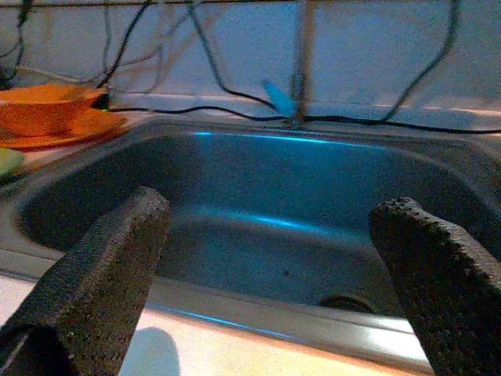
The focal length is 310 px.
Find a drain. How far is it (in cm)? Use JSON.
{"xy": [338, 301], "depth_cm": 41.6}
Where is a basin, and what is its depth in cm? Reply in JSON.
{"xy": [270, 254], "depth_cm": 48.5}
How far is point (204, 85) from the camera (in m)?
0.59
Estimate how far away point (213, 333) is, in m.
0.15
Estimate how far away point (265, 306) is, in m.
0.17
